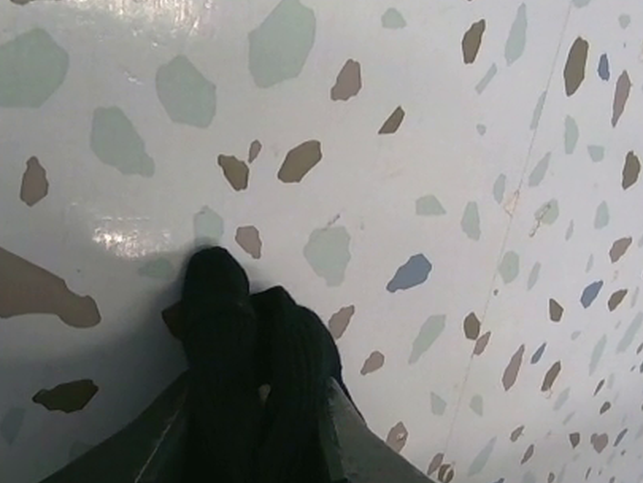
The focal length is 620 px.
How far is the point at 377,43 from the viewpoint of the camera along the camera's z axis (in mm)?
159

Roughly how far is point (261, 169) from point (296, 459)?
66 millimetres

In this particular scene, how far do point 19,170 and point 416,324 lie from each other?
13.4cm

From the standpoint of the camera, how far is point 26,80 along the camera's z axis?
10.7 cm

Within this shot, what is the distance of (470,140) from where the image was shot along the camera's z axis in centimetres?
19.5

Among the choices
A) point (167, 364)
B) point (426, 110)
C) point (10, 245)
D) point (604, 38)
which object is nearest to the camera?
point (10, 245)

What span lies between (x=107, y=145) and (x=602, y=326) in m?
0.27

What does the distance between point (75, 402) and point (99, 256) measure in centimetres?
3.3

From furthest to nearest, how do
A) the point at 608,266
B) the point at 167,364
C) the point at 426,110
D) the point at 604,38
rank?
the point at 608,266
the point at 604,38
the point at 426,110
the point at 167,364

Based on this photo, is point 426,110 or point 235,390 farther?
point 426,110

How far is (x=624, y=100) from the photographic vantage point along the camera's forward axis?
0.25 m

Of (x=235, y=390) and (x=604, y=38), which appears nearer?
(x=235, y=390)

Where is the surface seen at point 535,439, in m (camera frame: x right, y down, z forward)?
(0.104, 0.096, 0.299)

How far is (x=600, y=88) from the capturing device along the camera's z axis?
239mm

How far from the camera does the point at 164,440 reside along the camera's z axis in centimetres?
9.7

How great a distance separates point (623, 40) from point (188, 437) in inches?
8.55

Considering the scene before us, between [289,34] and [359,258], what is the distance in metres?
0.07

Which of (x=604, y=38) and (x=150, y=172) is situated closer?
(x=150, y=172)

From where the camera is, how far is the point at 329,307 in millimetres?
174

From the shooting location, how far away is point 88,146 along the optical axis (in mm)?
117

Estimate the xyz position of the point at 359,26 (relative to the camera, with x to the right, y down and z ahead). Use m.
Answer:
(0.009, -0.051, 0.153)

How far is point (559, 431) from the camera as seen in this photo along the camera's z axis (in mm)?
315

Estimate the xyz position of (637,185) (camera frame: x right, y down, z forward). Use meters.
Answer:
(0.142, -0.025, 0.286)
